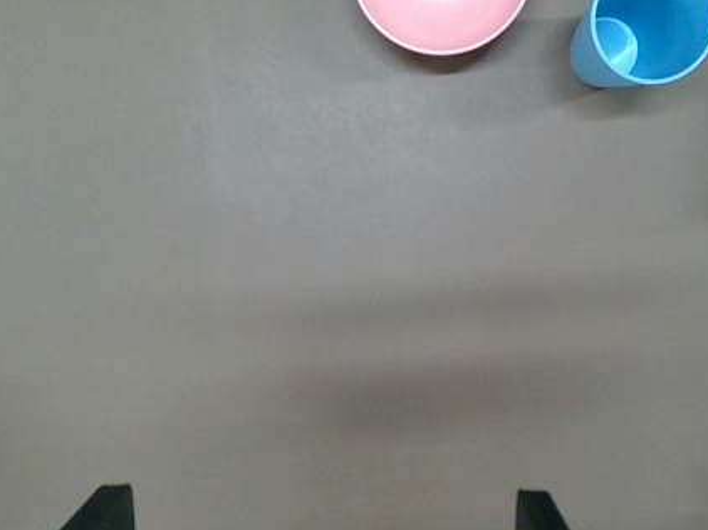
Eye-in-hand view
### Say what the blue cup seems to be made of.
It seems to be made of smooth plastic.

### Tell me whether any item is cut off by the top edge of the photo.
Yes, it is.

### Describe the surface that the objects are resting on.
They are resting on a plain, flat, greyish surface with soft shadows across it.

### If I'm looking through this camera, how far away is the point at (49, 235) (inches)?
It's roughly 22.3 inches from the lens.

